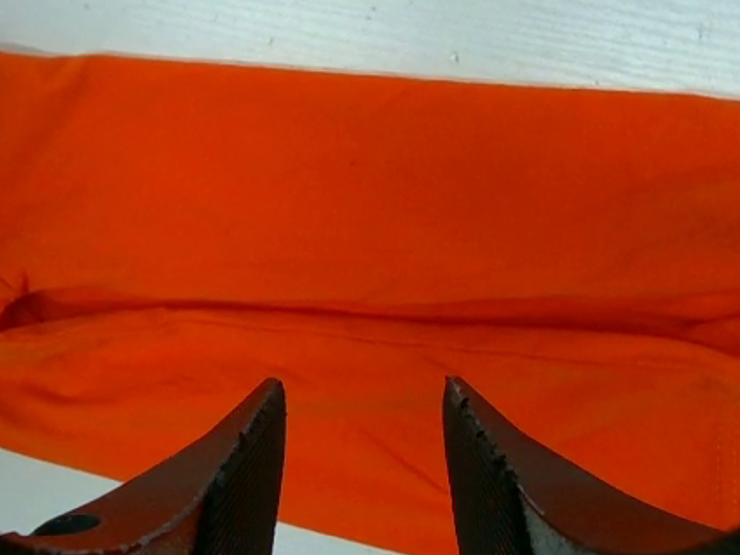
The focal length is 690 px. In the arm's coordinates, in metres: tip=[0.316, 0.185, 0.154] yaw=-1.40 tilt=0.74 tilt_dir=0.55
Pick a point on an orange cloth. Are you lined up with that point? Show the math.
Orange cloth: pixel (376, 215)
Where the gripper would land, going straight down: (474, 279)
Offset right in the picture ≈ -0.042 m
Offset up in the picture ≈ 0.023 m
Picture right, in the arm's axes = (cos(yaw), sin(yaw)) = (cos(-1.40), sin(-1.40)) = (0.170, -0.985)
Picture up, in the arm's axes = (-sin(yaw), cos(yaw)) = (0.985, 0.170)
Move = offset right × picture right + offset up × picture up = -0.042 × (0.170, -0.985) + 0.023 × (0.985, 0.170) = (0.016, 0.045) m
New position = tip + move = (0.316, 0.185) + (0.016, 0.045) = (0.332, 0.230) m
Distance to move = √(0.016² + 0.045²) = 0.048 m
Lined up (within 0.02 m)? 0.048 ≥ 0.02, so no
